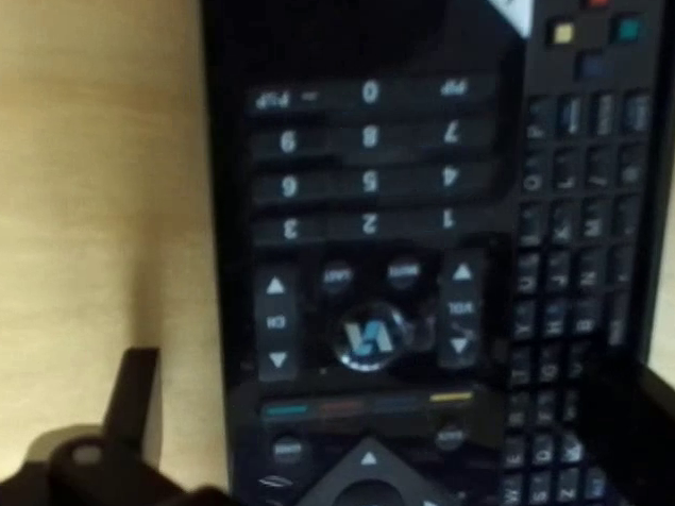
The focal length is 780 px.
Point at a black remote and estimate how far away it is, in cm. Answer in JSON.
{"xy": [448, 40], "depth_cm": 13.0}
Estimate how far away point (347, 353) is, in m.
0.145
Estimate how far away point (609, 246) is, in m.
0.144
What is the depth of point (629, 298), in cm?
14.8
